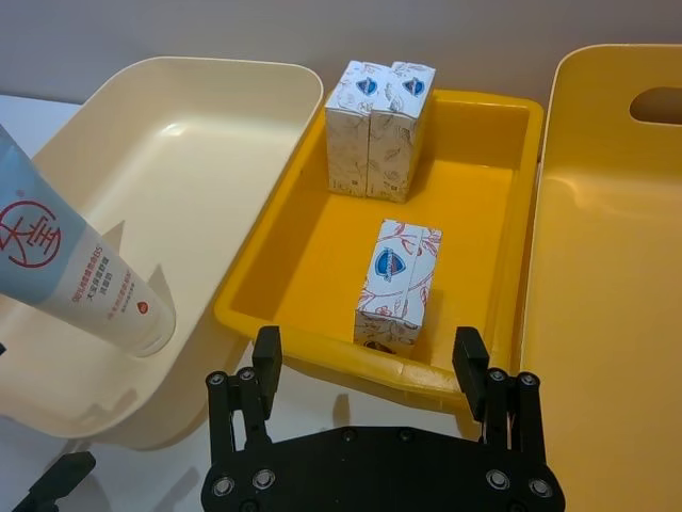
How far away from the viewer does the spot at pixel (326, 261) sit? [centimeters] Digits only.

35.7

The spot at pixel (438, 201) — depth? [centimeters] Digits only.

37.4

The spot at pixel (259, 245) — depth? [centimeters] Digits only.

29.1

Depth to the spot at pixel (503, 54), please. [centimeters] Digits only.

32.0

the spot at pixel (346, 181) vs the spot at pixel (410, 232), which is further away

spot at pixel (346, 181)

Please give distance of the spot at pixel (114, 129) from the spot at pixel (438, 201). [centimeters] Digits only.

34.9

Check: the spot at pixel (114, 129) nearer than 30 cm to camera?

No

